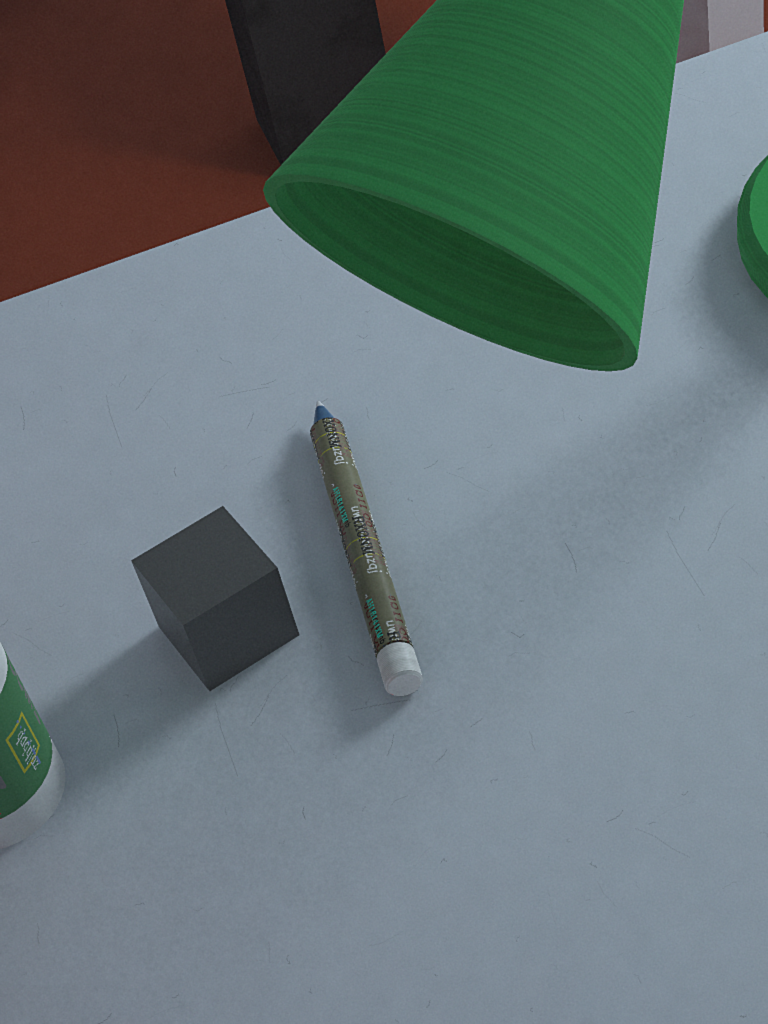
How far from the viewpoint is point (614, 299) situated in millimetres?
391

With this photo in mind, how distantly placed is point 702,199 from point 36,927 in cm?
39.2

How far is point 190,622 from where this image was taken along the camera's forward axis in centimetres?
59.3

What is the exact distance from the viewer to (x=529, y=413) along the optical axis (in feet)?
2.23

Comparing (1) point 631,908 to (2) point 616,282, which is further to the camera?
(1) point 631,908

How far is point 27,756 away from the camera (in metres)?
0.57

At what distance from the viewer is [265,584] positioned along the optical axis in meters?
0.60

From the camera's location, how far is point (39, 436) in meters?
0.72

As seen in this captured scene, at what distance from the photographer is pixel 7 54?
2648 mm

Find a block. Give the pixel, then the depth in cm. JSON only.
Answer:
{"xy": [216, 597], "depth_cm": 59.8}

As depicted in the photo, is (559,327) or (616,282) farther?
(559,327)

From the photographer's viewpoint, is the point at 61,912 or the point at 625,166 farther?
the point at 61,912

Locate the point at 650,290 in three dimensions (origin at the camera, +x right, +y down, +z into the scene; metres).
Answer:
(0.104, -0.087, 0.714)

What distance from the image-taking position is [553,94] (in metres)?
0.39

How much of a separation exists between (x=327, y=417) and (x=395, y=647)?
115 mm

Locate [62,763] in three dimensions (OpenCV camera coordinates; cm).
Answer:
(-10.7, 8.3, 60.6)

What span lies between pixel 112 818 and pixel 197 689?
0.179 feet
